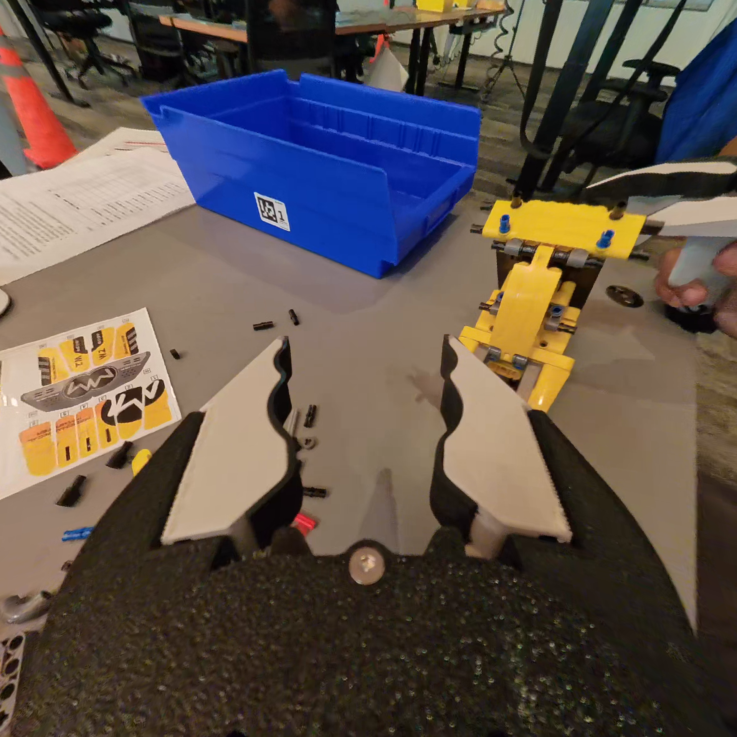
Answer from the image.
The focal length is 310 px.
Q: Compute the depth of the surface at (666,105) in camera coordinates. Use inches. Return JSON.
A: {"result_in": 49.8}
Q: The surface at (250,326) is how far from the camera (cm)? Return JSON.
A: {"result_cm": 26.5}
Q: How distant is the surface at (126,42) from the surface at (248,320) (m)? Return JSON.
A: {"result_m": 6.447}
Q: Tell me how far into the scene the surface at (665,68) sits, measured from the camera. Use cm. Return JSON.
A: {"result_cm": 140.8}
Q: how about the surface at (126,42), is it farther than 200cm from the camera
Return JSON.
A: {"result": true}
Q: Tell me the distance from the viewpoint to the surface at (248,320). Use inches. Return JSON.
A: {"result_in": 10.6}
